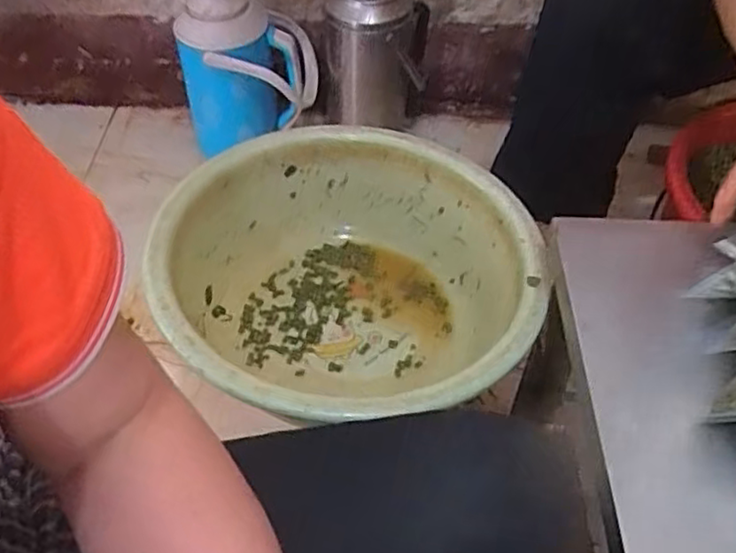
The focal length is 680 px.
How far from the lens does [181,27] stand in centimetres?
113.4

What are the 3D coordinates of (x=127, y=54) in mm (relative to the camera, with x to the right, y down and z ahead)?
(-531, -491, 1491)

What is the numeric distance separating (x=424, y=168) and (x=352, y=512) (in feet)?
1.611

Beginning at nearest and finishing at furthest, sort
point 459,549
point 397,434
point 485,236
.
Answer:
point 459,549, point 397,434, point 485,236

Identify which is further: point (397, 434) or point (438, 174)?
point (438, 174)

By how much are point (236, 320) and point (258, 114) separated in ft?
1.754

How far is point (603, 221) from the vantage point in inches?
25.57

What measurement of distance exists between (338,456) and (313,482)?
2.3 cm

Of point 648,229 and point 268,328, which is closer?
point 648,229

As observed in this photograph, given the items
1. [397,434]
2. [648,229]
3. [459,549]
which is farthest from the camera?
[648,229]

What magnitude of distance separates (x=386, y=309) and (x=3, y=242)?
23.06 inches

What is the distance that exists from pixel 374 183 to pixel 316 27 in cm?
59.7

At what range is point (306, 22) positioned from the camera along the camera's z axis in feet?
4.356

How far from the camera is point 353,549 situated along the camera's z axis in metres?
0.416

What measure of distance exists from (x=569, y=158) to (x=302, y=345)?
0.982m

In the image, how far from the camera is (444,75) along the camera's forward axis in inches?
60.31

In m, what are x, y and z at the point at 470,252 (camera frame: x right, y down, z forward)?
(0.121, -0.029, 0.808)

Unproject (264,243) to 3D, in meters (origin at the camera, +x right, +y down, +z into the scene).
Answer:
(-0.128, -0.041, 0.841)

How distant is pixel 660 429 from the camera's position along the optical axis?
20.27 inches

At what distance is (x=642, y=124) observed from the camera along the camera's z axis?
1.383 m

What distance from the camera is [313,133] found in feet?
2.680

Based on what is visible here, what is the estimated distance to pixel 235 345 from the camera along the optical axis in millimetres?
757

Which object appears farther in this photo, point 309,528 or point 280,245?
point 280,245
